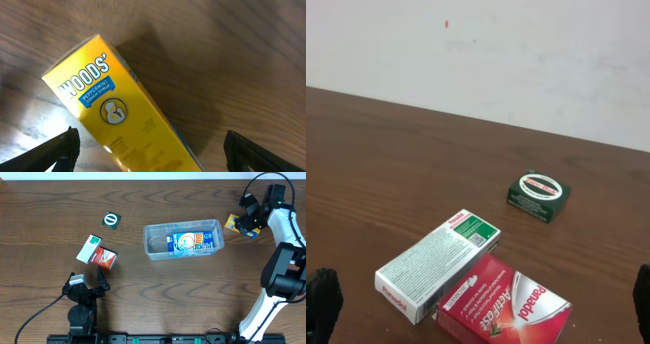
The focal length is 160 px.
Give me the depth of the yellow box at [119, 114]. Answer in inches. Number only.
3.6
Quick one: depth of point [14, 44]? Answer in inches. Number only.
5.2
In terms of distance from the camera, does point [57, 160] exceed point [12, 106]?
No.
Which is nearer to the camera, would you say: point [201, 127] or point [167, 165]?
point [167, 165]
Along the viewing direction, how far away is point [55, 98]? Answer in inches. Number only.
5.5
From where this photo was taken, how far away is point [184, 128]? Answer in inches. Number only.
6.2
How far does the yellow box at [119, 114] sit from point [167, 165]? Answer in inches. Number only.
1.7
